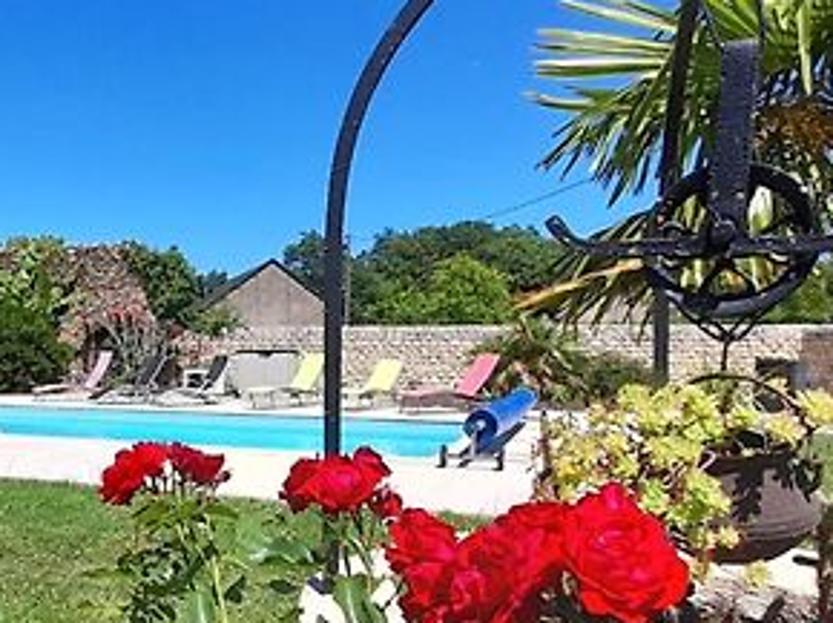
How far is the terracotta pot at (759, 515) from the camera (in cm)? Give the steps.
Edges: (781, 455), (721, 561)
Actual span ~ 24.7 cm
Span in pixels = sqrt((781 - 721)**2 + (561 - 455)**2) = 122 px
Focal length ~ 980 px
Depth = focal length * actual span / span in pixels = 980 * 24.7 / 122 = 198.4 cm
